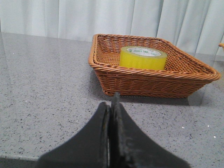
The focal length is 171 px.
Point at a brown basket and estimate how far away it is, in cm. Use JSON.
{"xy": [150, 75], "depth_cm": 28.1}
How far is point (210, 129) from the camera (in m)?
0.26
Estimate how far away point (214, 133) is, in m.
0.26
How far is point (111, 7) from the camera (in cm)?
71.3
